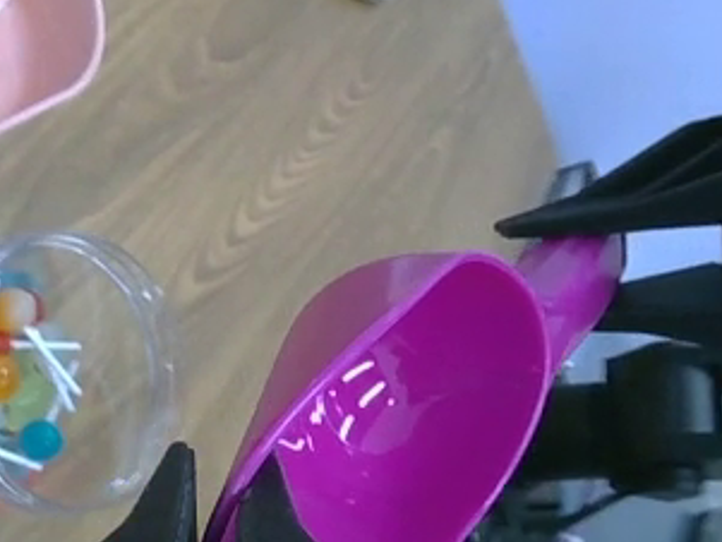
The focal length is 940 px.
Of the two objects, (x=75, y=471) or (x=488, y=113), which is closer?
(x=75, y=471)

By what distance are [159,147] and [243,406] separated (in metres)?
0.12

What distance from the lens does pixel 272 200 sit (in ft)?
1.51

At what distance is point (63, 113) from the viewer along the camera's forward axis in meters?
0.35

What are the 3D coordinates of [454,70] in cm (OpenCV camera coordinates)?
(6.2, -13.7, 66.9)

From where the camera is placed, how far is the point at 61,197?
13.63 inches

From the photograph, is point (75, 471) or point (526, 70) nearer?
point (75, 471)

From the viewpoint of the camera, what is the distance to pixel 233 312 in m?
0.42

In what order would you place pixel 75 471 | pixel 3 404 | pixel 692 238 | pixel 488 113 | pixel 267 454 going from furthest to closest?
pixel 692 238, pixel 488 113, pixel 75 471, pixel 3 404, pixel 267 454

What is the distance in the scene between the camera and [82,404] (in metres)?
0.34

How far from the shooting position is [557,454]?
59.3cm

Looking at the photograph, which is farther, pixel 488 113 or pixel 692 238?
pixel 692 238

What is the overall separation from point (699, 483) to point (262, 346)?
276 millimetres

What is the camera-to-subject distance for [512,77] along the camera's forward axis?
2.492 feet

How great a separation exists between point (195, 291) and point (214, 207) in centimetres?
4.3

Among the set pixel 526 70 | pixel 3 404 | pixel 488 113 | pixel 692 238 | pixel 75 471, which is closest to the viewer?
pixel 3 404

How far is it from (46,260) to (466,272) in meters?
0.20

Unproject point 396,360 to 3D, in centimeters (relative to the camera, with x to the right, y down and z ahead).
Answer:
(0.7, 2.0, 20.6)

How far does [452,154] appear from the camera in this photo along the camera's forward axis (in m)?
0.64

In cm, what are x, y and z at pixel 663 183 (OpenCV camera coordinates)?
(8.6, -2.5, 28.3)

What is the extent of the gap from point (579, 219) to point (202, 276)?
0.611 feet

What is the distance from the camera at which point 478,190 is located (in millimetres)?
673
